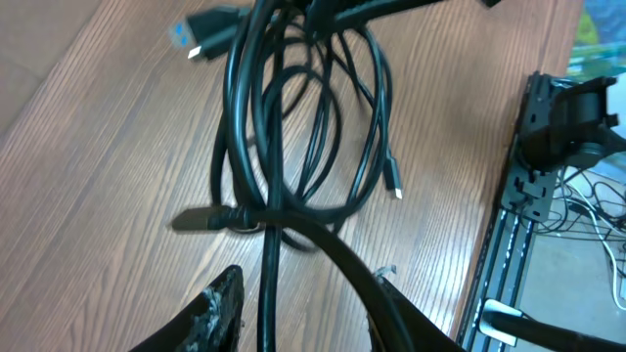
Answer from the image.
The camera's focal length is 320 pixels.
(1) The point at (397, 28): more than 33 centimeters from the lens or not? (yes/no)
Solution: yes
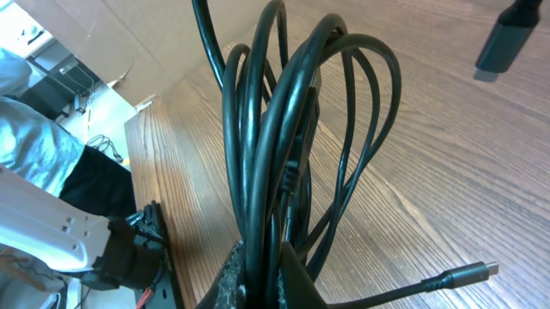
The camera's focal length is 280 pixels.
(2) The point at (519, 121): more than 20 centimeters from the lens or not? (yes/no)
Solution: yes
